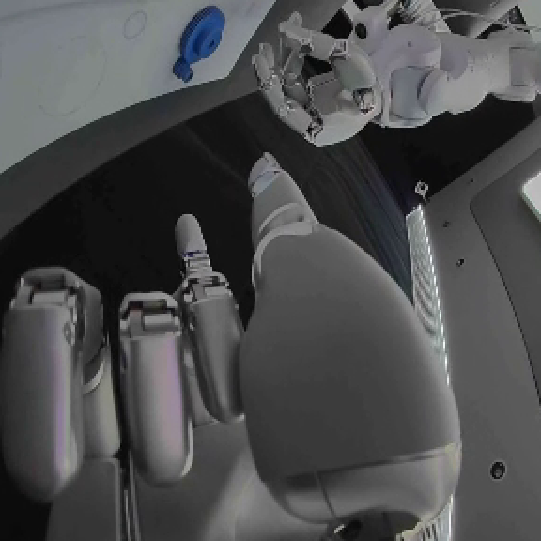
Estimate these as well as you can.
What's the depth of point 175,113 in this frame? Round it. Reply in plain English.
Answer:
Seen from the camera, point 175,113 lies at a depth of 0.4 m.
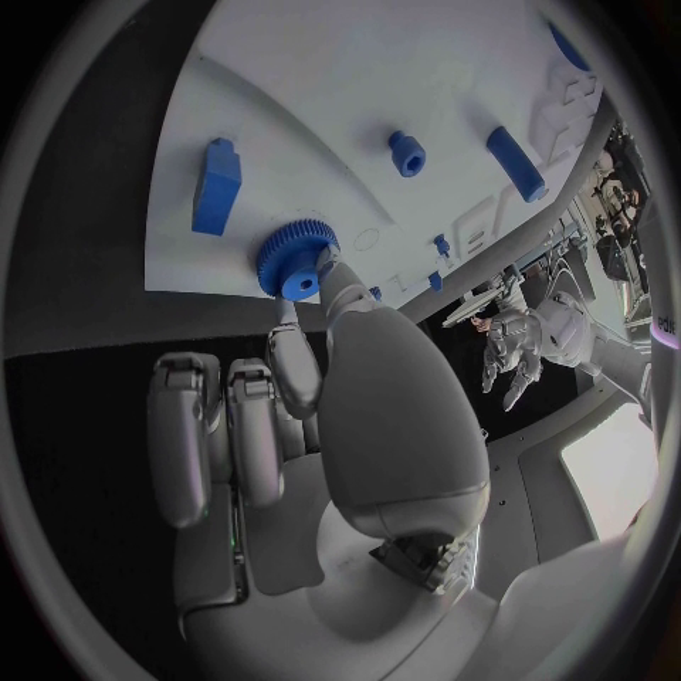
What's the depth of the blue gear @ 295,258 in this frame? Round it. Reply in plain English.
Answer:
Seen from the camera, the blue gear @ 295,258 lies at a depth of 0.1 m.
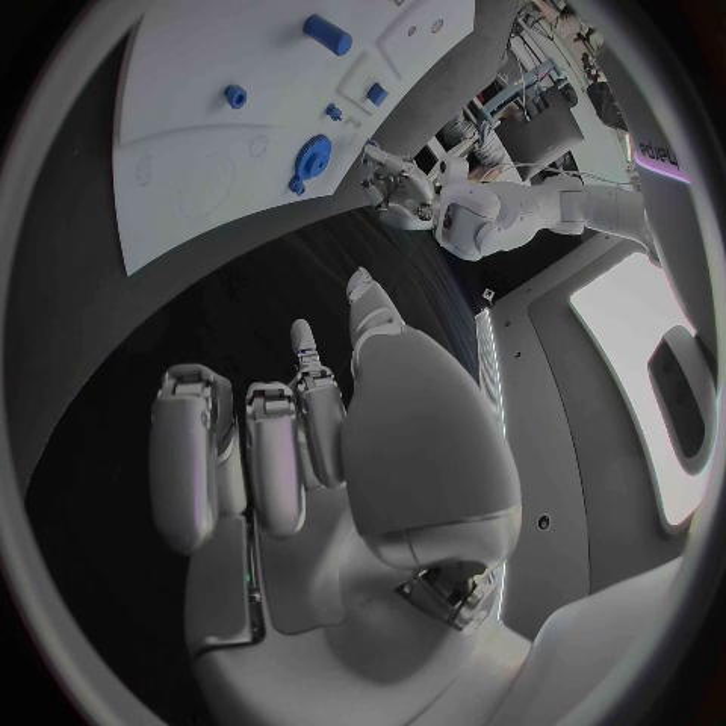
What's the depth of point 534,339 in this frame? Round it. Reply in plain English.
Answer:
Seen from the camera, point 534,339 lies at a depth of 1.6 m.
